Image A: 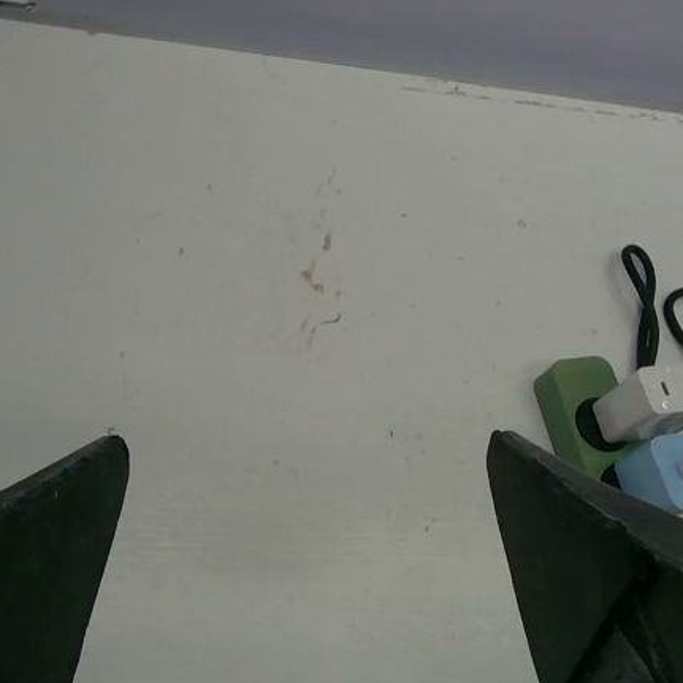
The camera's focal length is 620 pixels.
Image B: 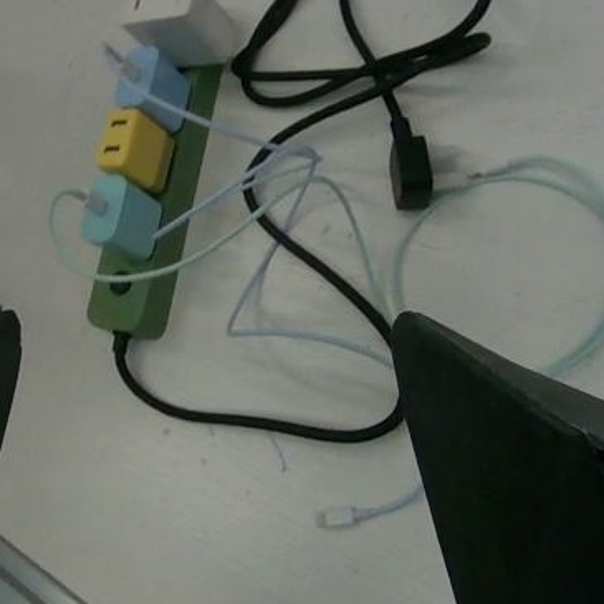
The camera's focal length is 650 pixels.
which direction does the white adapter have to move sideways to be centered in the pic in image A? Left.
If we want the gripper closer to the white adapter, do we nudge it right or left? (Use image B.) Left.
